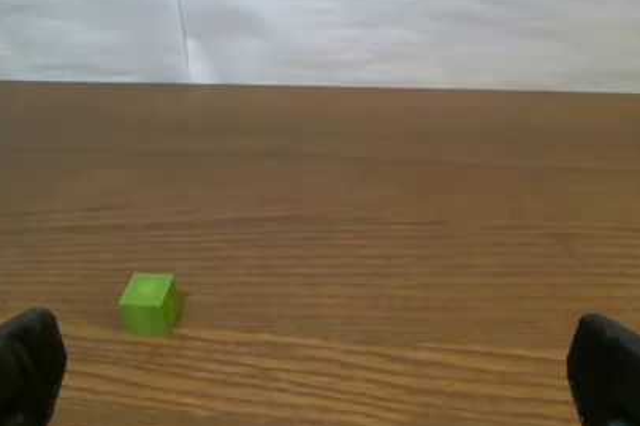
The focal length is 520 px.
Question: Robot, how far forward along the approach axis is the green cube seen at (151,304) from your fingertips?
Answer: approximately 15.9 cm

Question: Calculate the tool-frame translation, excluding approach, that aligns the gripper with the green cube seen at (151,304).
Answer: 9.8 cm to the left / 13.5 cm down

